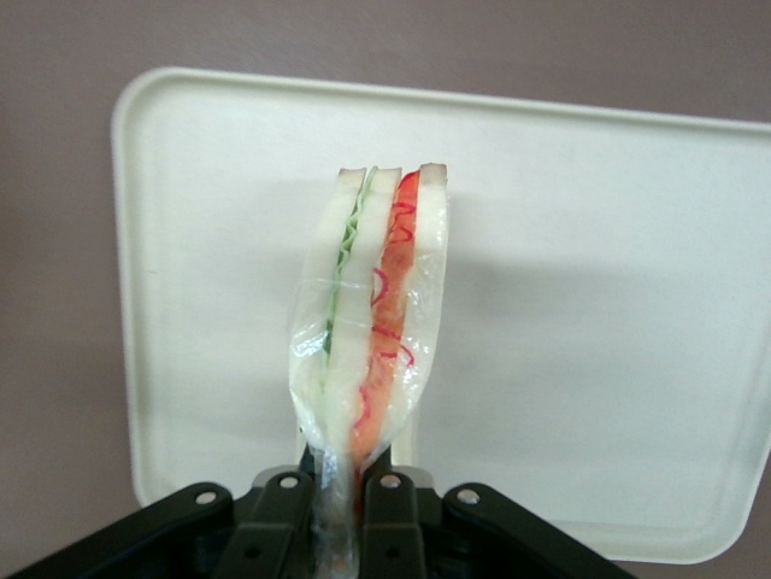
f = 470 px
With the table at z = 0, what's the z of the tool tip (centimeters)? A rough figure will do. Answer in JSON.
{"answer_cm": 11}
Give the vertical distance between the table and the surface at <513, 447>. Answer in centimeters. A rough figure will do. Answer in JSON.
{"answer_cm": 0}
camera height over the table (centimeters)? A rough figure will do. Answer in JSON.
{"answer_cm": 26}
